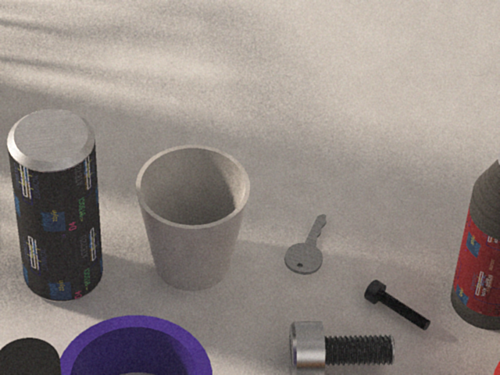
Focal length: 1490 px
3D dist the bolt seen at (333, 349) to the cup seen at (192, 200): 15.0 cm.
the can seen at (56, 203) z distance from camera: 91.1 cm.
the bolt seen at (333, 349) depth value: 93.5 cm.
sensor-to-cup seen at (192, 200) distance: 100.9 cm.
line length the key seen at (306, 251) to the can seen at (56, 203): 19.4 cm.
